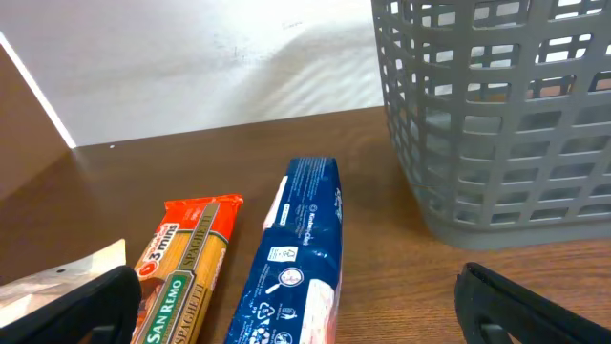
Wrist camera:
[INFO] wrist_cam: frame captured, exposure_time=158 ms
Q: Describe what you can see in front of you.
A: I see a brown wooden surface with a few packages lying on it, including an orange one and a dark blue one, with something pale beside them on the left. A grey plastic basket with a grid of holes stands at the right, and a pale, shiny surface rises behind the table. Two dark gripper fingers show at the lower edges of the view.
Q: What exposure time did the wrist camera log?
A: 158 ms
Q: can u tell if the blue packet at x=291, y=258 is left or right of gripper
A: Left
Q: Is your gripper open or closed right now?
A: My gripper is open, with its two fingers spread wide apart.
